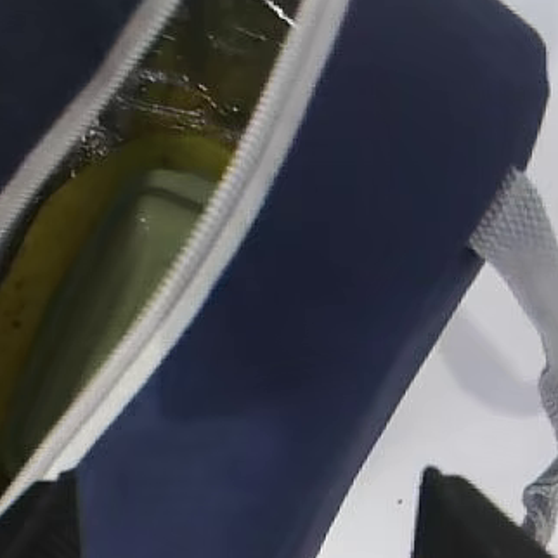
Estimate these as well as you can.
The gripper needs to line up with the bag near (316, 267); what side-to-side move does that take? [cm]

1.5 cm right

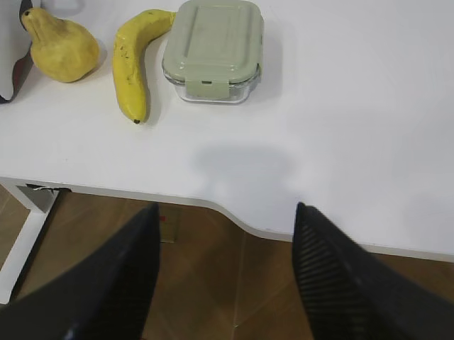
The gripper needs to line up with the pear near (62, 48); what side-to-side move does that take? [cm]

17.5 cm left

